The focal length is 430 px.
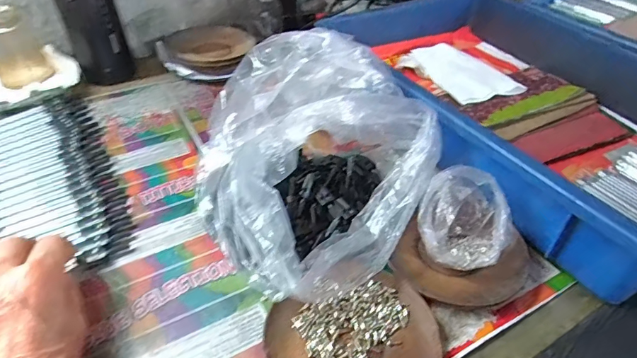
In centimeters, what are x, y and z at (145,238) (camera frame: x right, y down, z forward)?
(-14.8, 5.1, 36.5)

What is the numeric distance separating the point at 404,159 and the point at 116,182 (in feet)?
0.90

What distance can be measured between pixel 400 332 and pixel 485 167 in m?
0.15

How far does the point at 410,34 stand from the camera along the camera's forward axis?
767 millimetres

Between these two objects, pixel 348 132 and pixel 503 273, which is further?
pixel 348 132

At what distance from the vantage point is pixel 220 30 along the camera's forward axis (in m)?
0.61

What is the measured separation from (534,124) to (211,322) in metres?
0.39

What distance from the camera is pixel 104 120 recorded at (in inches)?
19.23

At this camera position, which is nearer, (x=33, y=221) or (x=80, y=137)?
(x=33, y=221)

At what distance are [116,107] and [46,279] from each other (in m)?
0.30

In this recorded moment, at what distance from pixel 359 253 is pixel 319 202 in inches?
2.81

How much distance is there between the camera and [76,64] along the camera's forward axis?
0.53 meters

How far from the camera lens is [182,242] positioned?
36.6 centimetres

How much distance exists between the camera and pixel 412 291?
0.32 meters

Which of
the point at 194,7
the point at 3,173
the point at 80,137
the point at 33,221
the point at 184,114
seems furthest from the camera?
the point at 194,7

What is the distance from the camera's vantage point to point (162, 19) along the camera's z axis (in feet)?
1.98

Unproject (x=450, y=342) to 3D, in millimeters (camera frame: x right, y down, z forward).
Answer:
(93, 115, 301)

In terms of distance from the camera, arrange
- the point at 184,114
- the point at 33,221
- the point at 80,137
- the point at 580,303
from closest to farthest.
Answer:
the point at 580,303 → the point at 33,221 → the point at 80,137 → the point at 184,114

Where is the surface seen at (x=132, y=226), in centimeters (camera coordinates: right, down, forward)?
(-16.2, 4.1, 37.3)

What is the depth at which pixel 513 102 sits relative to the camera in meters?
0.50

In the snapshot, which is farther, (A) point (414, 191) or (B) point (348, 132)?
(B) point (348, 132)

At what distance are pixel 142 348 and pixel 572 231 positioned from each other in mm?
316

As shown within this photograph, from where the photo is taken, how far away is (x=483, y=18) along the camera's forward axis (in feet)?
2.13
